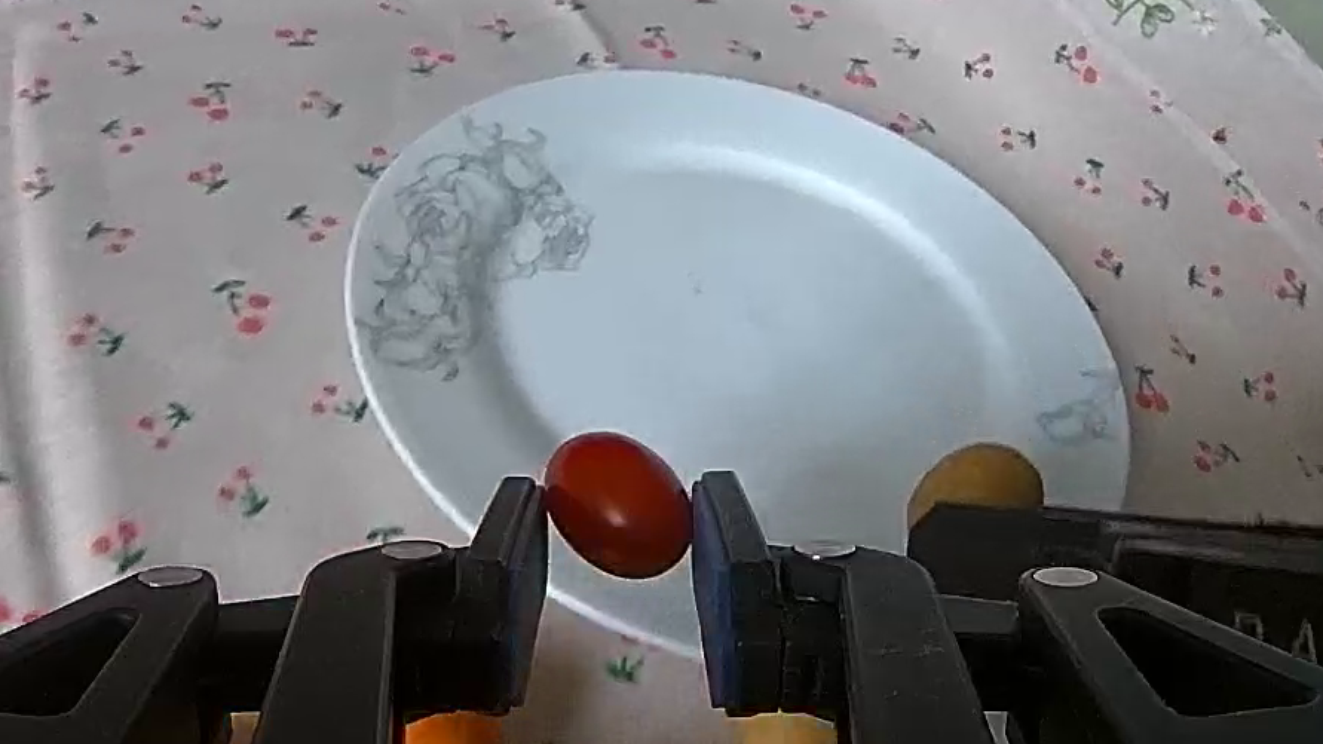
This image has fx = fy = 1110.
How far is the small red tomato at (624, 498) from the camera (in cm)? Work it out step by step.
True size ≈ 1.7 cm
Edges: (575, 548), (662, 461)
Size in the image = √((662 − 575)² + (548 − 461)²) = 123 px
Depth = focal length × true size / size in the image = 1110 × 1.7 / 123 = 15.3 cm
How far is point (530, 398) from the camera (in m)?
0.255
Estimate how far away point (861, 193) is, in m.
0.336
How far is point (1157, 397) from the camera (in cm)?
30.9
